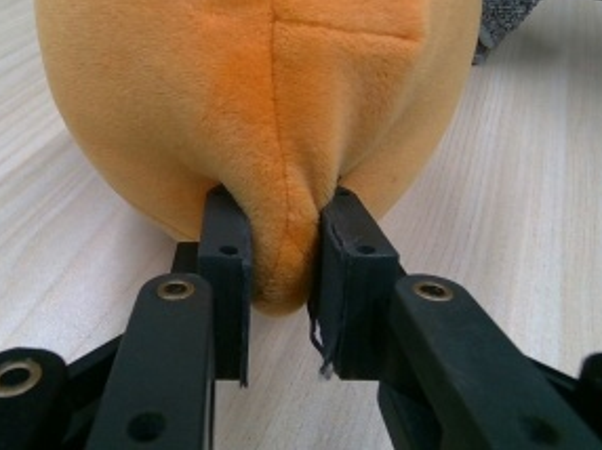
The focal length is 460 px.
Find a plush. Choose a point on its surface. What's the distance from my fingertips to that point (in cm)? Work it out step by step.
Where the fingertips would meet: pixel (276, 228), depth ≈ 11.4 cm
Plush: pixel (257, 66), depth ≈ 7.7 cm
Forward = object depth − fingertip depth = 7.7 − 11.4 = -3.7 cm
Right of the fingertips ≈ -0.6 cm
Down from the fingertips ≈ -3.0 cm
Distance = √(forward² + right² + down²) = √((-3.7)² + (-0.6)² + (-3.0)²) = 4.8 cm
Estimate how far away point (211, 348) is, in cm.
6.3
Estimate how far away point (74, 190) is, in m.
0.171
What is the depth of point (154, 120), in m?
0.086
